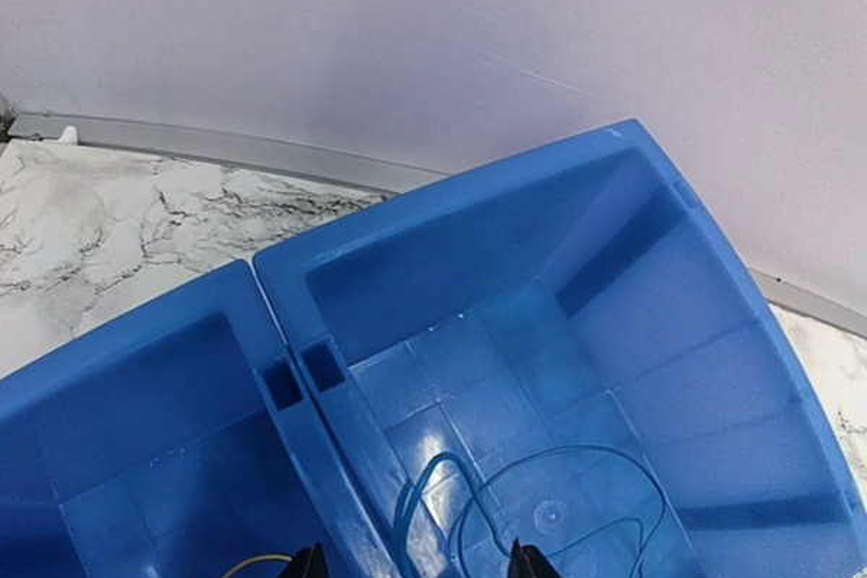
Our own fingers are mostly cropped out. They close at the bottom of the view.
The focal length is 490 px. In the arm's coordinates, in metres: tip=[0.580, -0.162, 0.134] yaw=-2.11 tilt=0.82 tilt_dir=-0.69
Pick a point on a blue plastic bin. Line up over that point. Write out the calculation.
Blue plastic bin: at (554, 296)
Spot straight below the gripper: (412, 565)
Offset right in the image: about 0.091 m
Offset up in the image: about 0.117 m
Image right, in the arm's axes = (cos(yaw), sin(yaw)) = (cos(-2.11), sin(-2.11)) = (-0.513, -0.858)
Image up, in the arm's axes = (-sin(yaw), cos(yaw)) = (0.858, -0.513)
Move = offset right * image right + offset up * image up = 0.091 * (-0.513, -0.858) + 0.117 * (0.858, -0.513) = (0.054, -0.138) m
Goal = tip + move = (0.580, -0.162) + (0.054, -0.138) = (0.634, -0.300) m
Length of the move = sqrt(0.054^2 + (-0.138)^2) = 0.148 m
Already lined up (within 0.02 m)? 0.148 >= 0.02, so no
